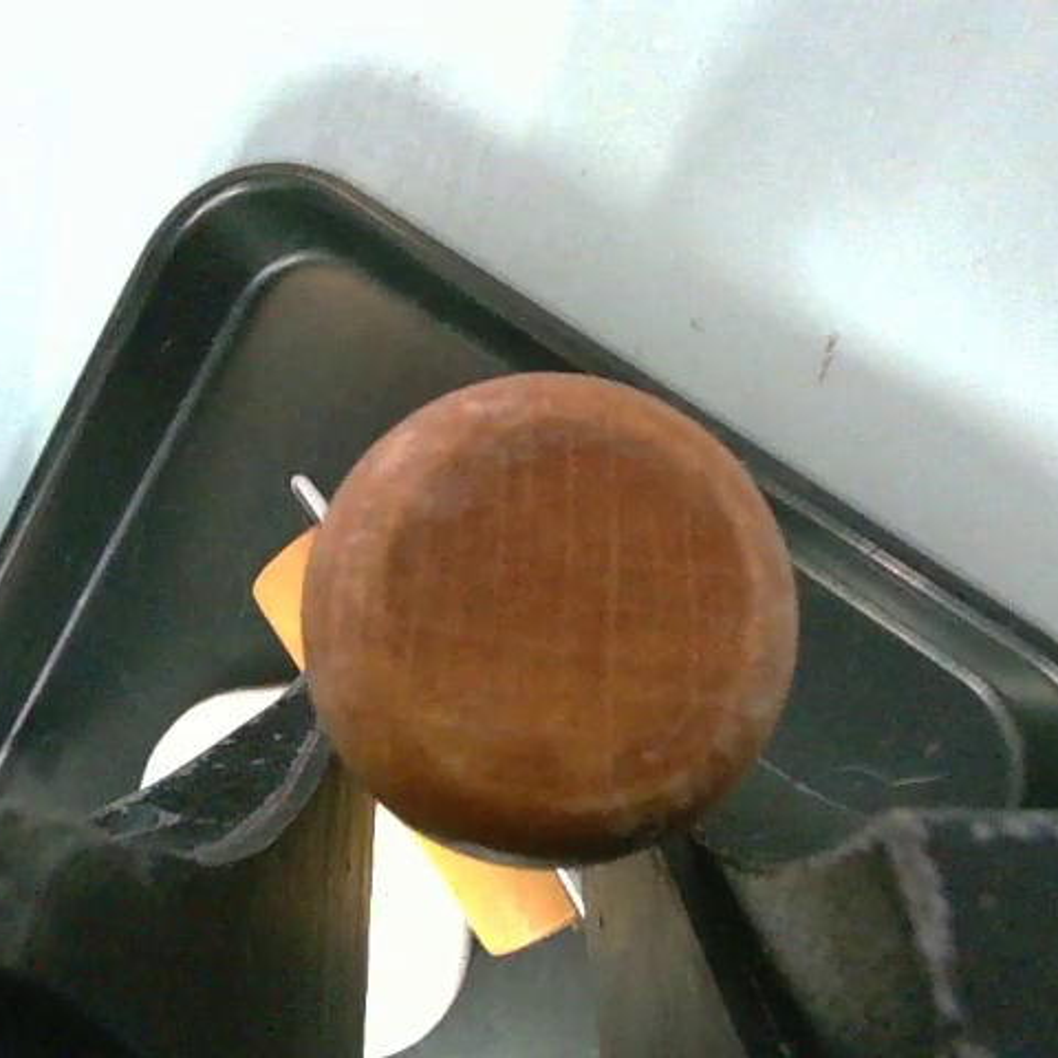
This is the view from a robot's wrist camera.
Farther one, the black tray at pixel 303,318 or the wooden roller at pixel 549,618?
the black tray
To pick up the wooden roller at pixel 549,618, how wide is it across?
around 3.9 cm
